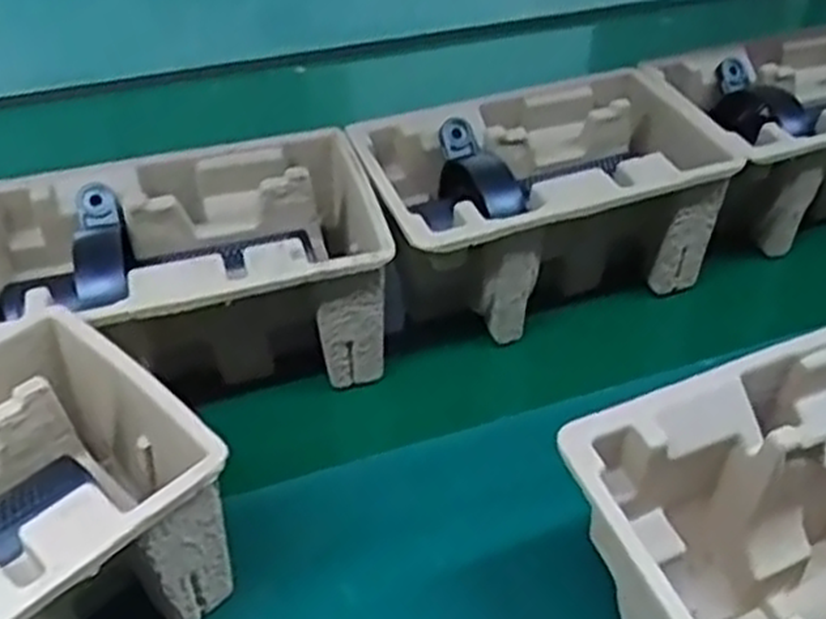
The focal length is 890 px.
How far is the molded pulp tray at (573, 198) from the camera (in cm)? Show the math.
Opposite edges: (393, 235), (744, 163)
Actual size ≈ 24.2 cm
Apparent size = sqrt((744 - 393)^2 + (235 - 163)^2) = 358 px
Depth = focal length * actual size / apparent size = 890 * 24.2 / 358 = 60.2 cm
